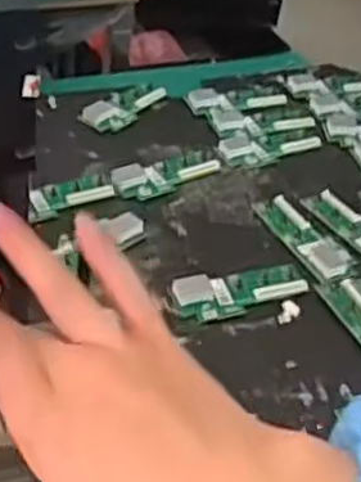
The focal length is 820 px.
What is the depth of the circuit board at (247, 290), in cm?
58.4
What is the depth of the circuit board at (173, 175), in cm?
69.7
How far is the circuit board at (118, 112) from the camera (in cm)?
78.3
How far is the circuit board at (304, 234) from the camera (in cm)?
64.0
